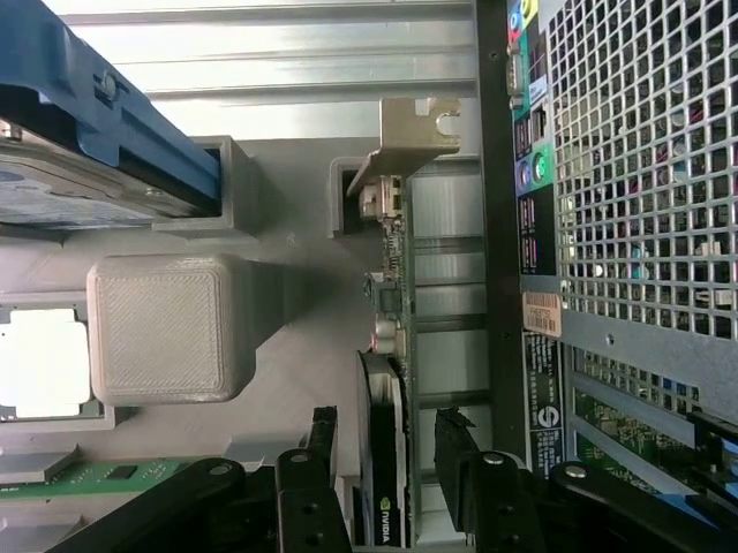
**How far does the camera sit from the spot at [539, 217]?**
19.2 centimeters

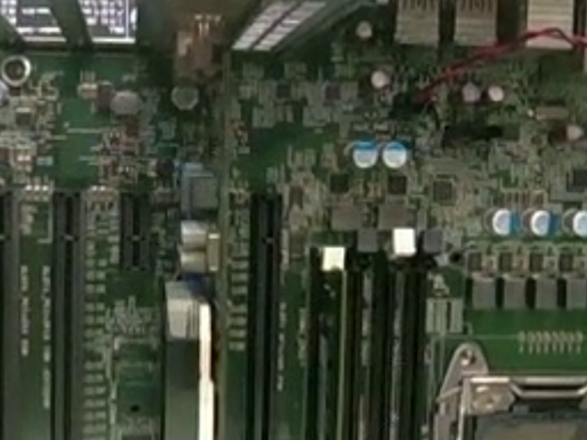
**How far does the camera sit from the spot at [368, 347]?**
29.3 centimeters

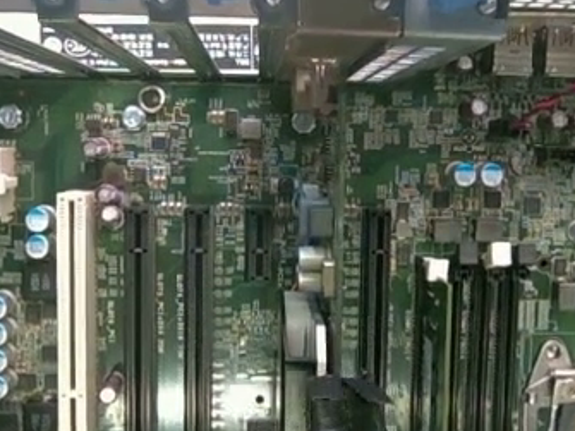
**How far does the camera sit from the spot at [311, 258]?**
18.6 centimeters

